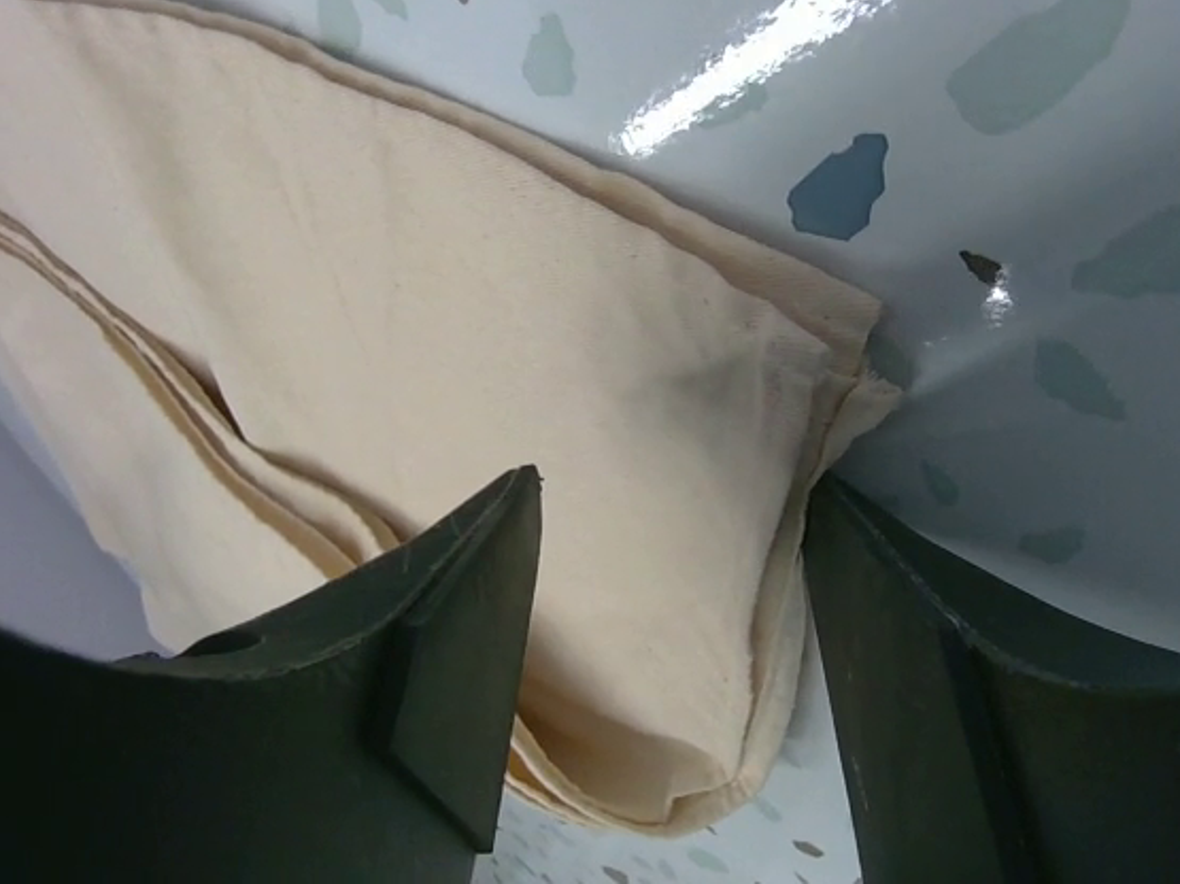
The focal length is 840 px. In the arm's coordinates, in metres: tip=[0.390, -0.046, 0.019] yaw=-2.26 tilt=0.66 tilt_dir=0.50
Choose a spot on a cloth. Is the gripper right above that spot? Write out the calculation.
Cloth: at (302, 298)
Going straight down, the gripper lands at: (700, 460)
Error right in the image ≈ -0.122 m
Error up in the image ≈ -0.007 m, after correcting for the viewing angle (in raw pixels, the point is above the landing spot)
Image right, in the arm's axes = (cos(yaw), sin(yaw)) = (cos(-2.26), sin(-2.26)) = (-0.636, -0.772)
Image up, in the arm's axes = (-sin(yaw), cos(yaw)) = (0.772, -0.636)
Move = error right * image right + error up * image up = -0.122 * (-0.636, -0.772) + (-0.007) * (0.772, -0.636) = (0.072, 0.099) m
Target = tip + move = (0.390, -0.046) + (0.072, 0.099) = (0.462, 0.053) m
Length of the move = sqrt(0.072^2 + 0.099^2) = 0.122 m
Lined up (within 0.02 m)? 0.122 >= 0.02, so no
